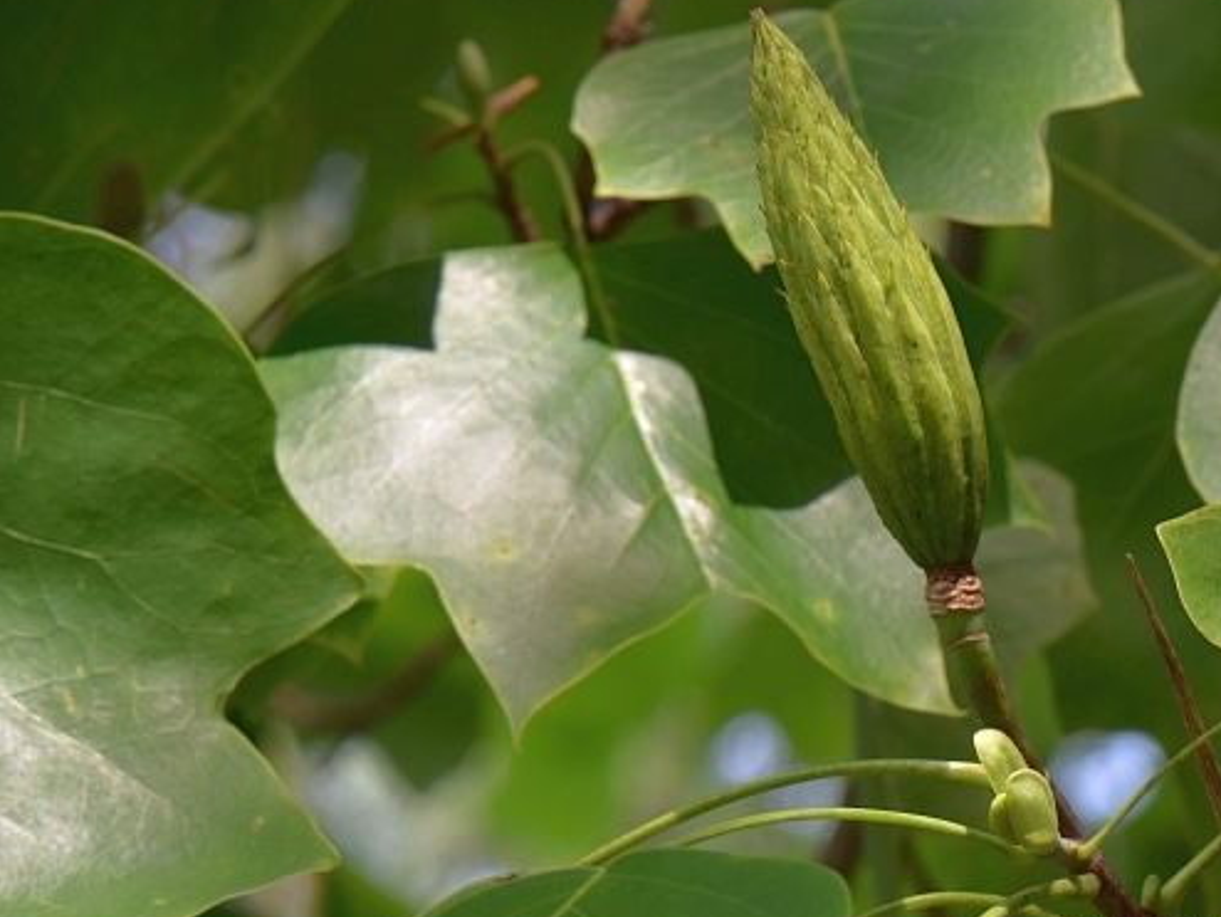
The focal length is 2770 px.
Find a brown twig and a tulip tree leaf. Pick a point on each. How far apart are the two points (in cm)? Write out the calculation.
Brown twig: at (1209, 772), depth ≈ 29.1 cm
Tulip tree leaf: at (577, 495), depth ≈ 35.7 cm
Gap across the image ≈ 7.6 cm
Depth gap = 35.7 − 29.1 = 6.6 cm
Distance = √(gap across the image² + depth gap²) = √(7.6² + 6.6²) = 10.1 cm
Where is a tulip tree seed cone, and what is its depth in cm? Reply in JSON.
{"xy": [871, 310], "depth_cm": 27.9}
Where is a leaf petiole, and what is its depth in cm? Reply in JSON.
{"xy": [792, 779], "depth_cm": 30.6}
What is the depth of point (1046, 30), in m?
0.373
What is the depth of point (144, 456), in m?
0.333
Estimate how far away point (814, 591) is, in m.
0.354
